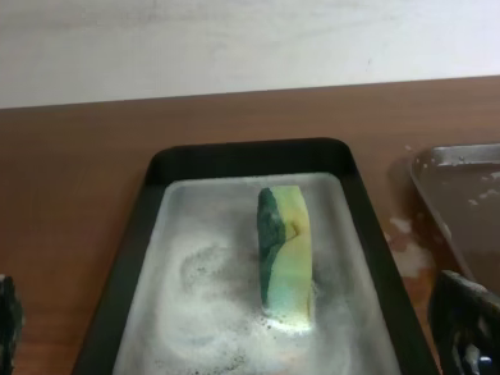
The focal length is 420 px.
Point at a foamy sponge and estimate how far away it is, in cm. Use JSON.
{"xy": [284, 231], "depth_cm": 29.0}
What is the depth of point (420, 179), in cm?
39.7
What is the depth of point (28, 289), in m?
0.33
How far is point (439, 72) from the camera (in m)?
0.59
